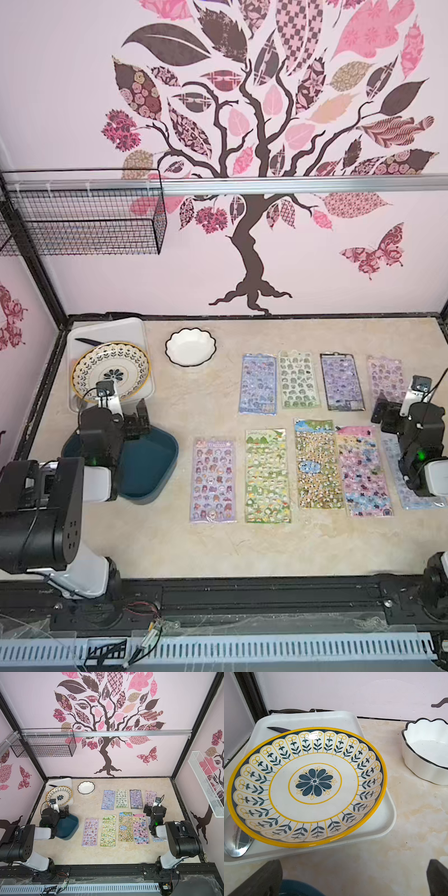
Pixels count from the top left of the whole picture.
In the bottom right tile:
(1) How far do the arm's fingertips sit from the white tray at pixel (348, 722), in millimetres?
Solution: 330 millimetres.
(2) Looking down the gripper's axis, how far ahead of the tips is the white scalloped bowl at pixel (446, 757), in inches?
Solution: 8.4 inches.
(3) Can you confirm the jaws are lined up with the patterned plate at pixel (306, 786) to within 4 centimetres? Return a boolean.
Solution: False
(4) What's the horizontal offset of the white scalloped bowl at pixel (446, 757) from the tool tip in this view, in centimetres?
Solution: 17.8 centimetres to the right.
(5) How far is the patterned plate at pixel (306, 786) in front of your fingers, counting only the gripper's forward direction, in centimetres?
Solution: 13.7 centimetres.
